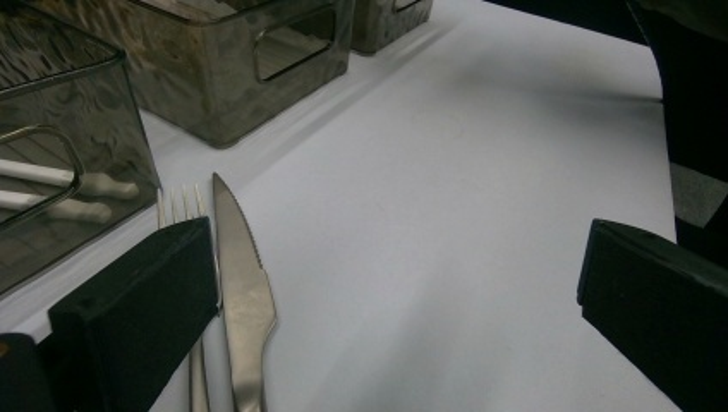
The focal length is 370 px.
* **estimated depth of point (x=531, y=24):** 46.2 cm
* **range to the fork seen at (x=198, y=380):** 13.7 cm
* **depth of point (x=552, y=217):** 22.9 cm
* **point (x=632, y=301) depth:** 7.2 cm
